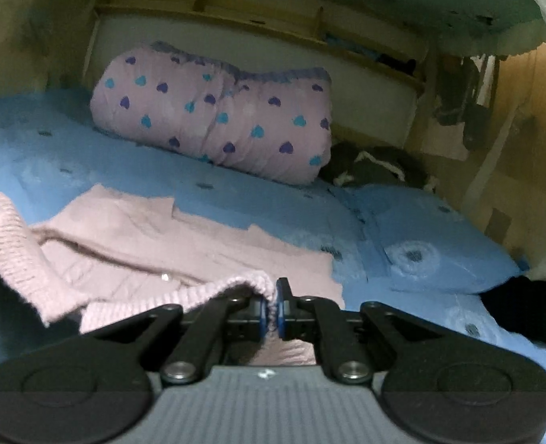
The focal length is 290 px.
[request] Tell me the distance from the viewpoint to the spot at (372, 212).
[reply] 860mm
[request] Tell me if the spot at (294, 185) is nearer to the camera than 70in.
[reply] yes
